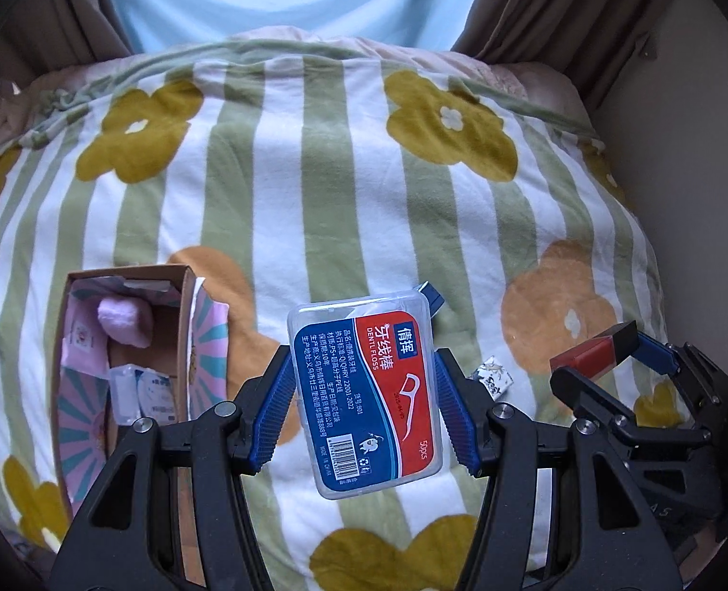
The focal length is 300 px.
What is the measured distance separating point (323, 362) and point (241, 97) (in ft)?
1.607

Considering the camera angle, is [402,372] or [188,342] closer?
[402,372]

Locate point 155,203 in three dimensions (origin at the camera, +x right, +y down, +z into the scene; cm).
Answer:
(-28.2, -12.0, 31.4)

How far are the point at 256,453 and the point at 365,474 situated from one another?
51 mm

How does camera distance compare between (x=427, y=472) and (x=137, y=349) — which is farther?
(x=137, y=349)

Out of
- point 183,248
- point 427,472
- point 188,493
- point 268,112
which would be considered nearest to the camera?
point 427,472

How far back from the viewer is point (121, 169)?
29.9cm

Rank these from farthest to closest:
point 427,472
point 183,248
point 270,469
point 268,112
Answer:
point 268,112, point 183,248, point 270,469, point 427,472

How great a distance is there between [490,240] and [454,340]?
0.152 m

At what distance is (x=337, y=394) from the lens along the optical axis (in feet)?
0.330

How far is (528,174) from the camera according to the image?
41.8 centimetres

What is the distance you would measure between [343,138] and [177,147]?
244mm

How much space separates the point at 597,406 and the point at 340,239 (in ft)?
1.056

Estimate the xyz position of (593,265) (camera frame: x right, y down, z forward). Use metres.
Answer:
(0.409, -0.048, 0.410)

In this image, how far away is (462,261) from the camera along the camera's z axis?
38.1cm

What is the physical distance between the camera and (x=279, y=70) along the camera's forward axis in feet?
1.281

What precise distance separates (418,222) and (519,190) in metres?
0.192

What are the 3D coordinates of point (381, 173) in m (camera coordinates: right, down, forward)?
(0.023, -0.161, 0.368)

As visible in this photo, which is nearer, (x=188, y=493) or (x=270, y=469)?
(x=188, y=493)

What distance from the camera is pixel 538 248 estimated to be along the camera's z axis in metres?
0.397

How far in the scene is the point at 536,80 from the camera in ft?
1.765

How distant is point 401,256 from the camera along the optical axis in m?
0.370

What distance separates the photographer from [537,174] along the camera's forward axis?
1.374 feet
